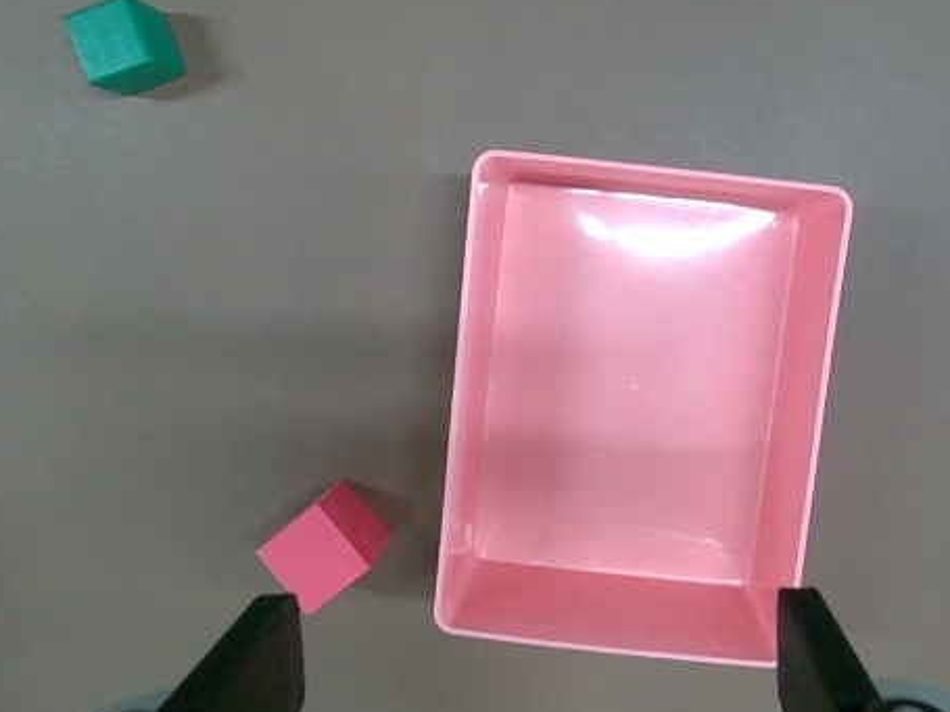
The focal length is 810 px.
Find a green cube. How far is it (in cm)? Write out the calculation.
Pixel: (126, 42)
Opposite edges: (81, 64), (174, 26)
Span in the image = √((174 - 81)² + (64 - 26)²) = 100 px
True span ≈ 6.9 cm
Depth = focal length · true span / span in the image = 810 · 6.9 / 100 = 55.9 cm
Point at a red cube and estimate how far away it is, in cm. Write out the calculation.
Pixel: (324, 546)
Opposite edges: (300, 514), (356, 580)
Span in the image = √((356 - 300)² + (580 - 514)²) = 87 px
True span ≈ 6.1 cm
Depth = focal length · true span / span in the image = 810 · 6.1 / 87 = 56.8 cm
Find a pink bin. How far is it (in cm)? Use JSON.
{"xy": [462, 433], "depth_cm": 55.3}
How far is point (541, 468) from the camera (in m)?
0.623
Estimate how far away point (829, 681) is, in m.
0.117
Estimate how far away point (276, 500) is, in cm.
63.3
